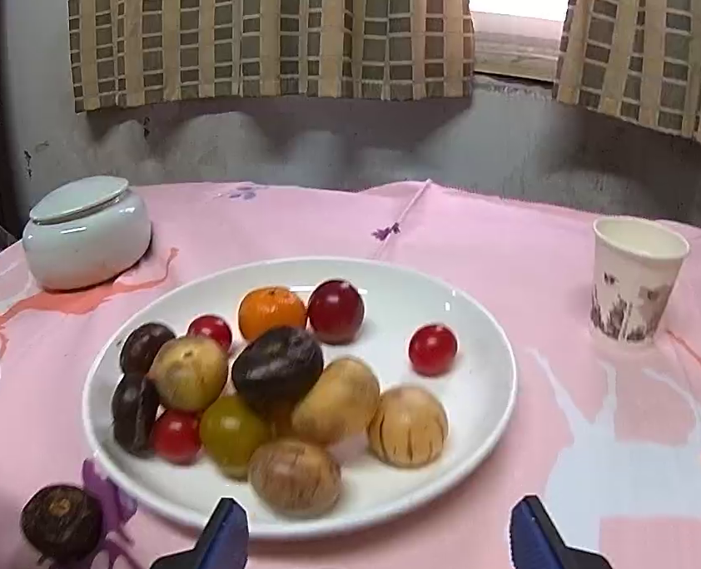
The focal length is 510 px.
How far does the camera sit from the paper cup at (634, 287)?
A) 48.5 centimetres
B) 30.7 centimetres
B
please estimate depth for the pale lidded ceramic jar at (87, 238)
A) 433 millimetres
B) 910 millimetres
A
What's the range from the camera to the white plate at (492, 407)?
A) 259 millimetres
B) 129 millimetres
A
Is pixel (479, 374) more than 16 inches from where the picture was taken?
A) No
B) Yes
A
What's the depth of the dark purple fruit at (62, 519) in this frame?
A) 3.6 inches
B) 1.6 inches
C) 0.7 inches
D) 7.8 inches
D
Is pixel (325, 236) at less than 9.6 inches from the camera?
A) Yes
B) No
B
